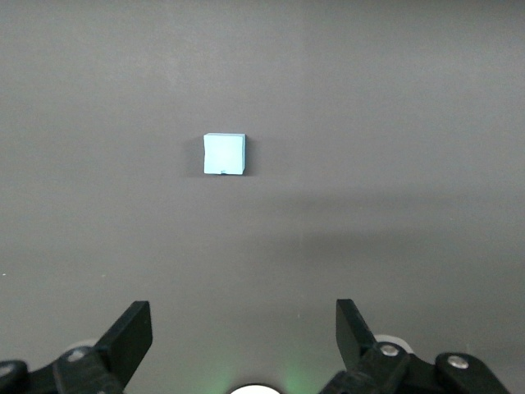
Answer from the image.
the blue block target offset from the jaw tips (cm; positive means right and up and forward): [-6, 12, 36]
